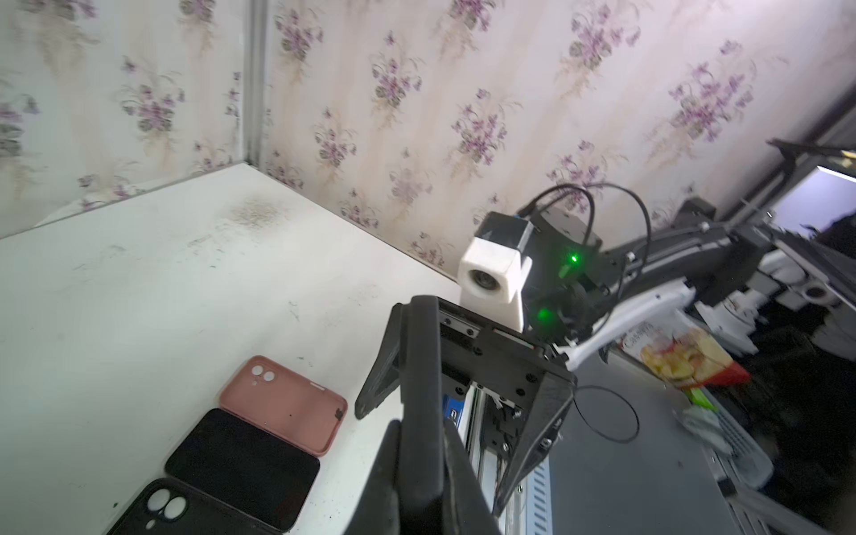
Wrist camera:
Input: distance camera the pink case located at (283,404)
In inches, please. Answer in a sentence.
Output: The pink case located at (283,404) has a depth from the camera of 15.7 in.
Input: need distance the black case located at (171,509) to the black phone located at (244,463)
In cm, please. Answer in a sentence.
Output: Between the black case located at (171,509) and the black phone located at (244,463), the distance is 6.5 cm.
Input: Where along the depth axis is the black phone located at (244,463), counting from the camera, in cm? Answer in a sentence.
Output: The black phone located at (244,463) appears at a camera distance of 33.6 cm.
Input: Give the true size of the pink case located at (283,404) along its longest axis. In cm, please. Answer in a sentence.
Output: The length of the pink case located at (283,404) is about 15.4 cm.
